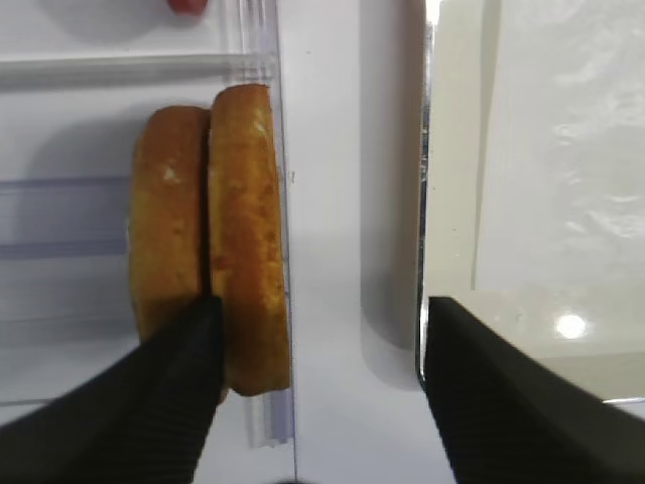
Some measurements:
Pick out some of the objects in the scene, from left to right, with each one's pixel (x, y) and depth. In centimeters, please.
- clear plastic container: [81, 81]; 19.9 cm
- brown bread loaf: [165, 234]; 12.0 cm
- brown bread loaf: [247, 260]; 11.8 cm
- white paper sheet: [563, 192]; 22.5 cm

